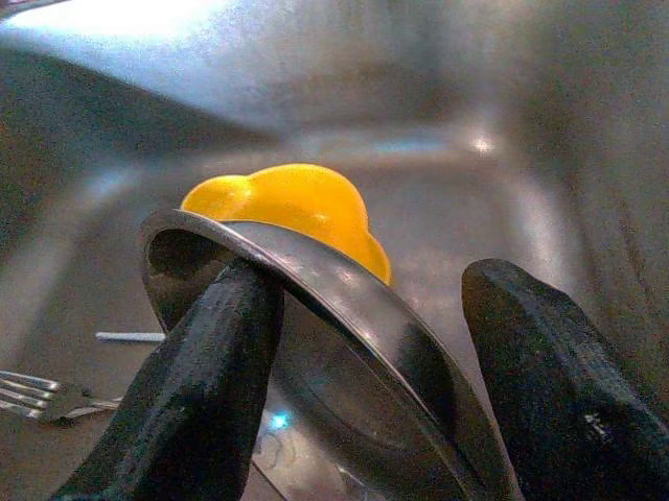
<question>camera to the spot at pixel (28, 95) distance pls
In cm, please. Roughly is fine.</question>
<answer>29 cm.</answer>
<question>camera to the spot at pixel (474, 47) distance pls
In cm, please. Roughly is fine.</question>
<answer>22 cm.</answer>
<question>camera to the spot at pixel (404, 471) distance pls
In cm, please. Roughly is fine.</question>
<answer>16 cm.</answer>
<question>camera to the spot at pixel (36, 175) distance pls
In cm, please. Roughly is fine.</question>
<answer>32 cm.</answer>
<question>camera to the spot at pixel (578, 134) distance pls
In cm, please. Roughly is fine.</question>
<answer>20 cm.</answer>
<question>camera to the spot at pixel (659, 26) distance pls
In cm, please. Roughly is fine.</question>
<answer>14 cm.</answer>
